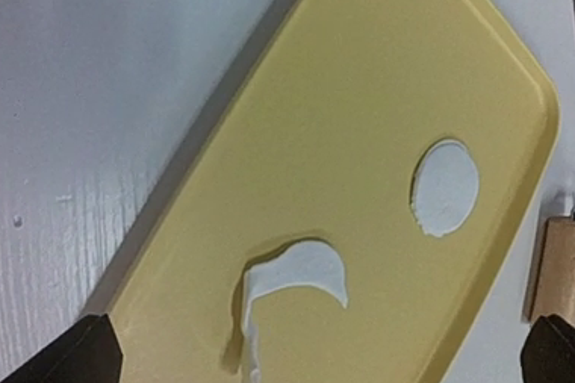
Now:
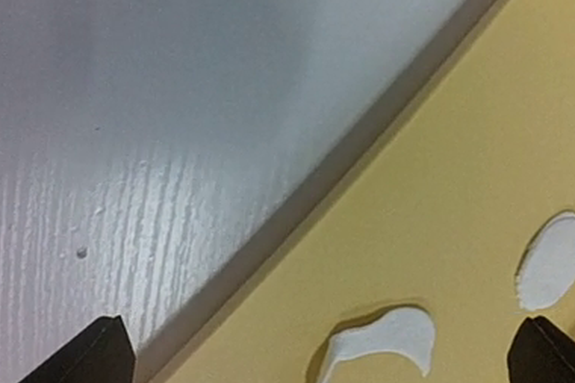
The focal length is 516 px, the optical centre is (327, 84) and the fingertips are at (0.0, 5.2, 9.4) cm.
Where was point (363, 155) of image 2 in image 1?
[229, 106]
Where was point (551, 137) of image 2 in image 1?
[407, 73]
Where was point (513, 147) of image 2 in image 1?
[370, 86]
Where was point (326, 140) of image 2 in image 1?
[197, 97]
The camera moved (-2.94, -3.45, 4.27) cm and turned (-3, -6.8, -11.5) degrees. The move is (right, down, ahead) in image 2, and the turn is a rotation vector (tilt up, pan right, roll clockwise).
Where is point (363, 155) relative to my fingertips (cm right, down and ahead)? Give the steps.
In image 1: (229, 106)
Lens distortion: small
With the camera's turn undone = (229, 106) rotated by (3, 6.8, 11.5) degrees = (291, 65)
Parallax in y = 65 - 155 = -90 px
Pixels from centre = 65 - 84 = -19 px
Depth = (focal length * move down - pixels from centre * move ahead) / parallax = (516 * (-3.45) - (-19) * 4.27) / (-90) = (-1780.2 - (-81.13)) / (-90) = -1699.07 / (-90) = 18.9 cm
Right of the camera = (x - centre x) * depth / focal length = (363 - 327) * 18.9 / 516 = 1.3 cm
Down from the camera = (y - centre y) * depth / focal length = (155 - 84) * 18.9 / 516 = 2.6 cm
From the fingertips = (right, down, depth) - fingertips = (1.3, 2.6, 18.9) - (0.0, 5.2, 9.4) = (1.3, -2.6, 9.5) cm
Between the fingers? no
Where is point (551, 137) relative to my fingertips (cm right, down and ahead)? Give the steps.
In image 1: (407, 73)
Lens distortion: too large to triangulate
Depth ~ 23.5 cm
Right of the camera ~ 10.9 cm
Down from the camera ~ 2.6 cm
From the fingertips = (right, down, depth) - fingertips = (10.9, 2.6, 23.5) - (0.0, 5.2, 9.4) = (10.9, -2.6, 14.1) cm
Between the fingers? no
